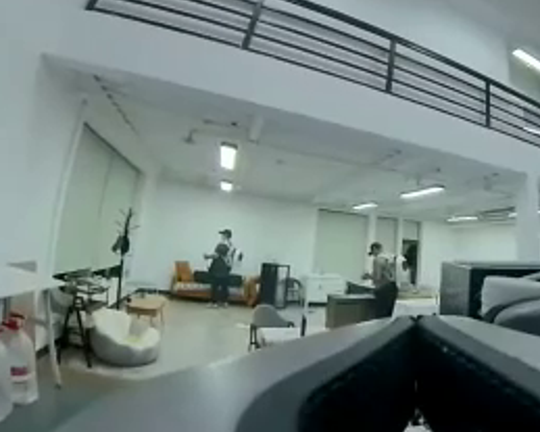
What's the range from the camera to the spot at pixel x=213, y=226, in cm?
740.0 centimetres
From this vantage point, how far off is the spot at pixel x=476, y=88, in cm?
316.0 centimetres
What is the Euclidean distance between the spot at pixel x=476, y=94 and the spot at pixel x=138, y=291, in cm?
679.4 centimetres
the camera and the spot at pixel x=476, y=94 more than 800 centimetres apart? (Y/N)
N
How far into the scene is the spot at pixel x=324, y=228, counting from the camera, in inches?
276.3 inches
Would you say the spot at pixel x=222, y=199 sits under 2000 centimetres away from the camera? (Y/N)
Y
